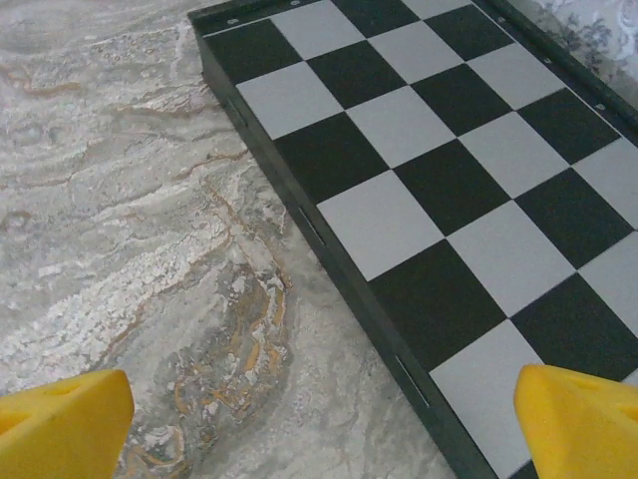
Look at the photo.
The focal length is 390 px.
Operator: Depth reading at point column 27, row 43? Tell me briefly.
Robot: Close to 251 millimeters.
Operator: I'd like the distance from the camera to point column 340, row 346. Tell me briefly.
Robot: 181 millimeters.
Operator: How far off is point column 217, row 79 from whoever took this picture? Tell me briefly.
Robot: It's about 216 millimeters away.
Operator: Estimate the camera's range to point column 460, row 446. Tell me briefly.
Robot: I'd say 140 millimeters.
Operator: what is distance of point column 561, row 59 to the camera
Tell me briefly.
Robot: 217 millimeters or so.
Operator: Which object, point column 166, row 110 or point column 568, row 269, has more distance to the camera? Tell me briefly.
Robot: I think point column 166, row 110.
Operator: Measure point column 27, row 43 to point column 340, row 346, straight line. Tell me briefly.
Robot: Roughly 276 millimeters.
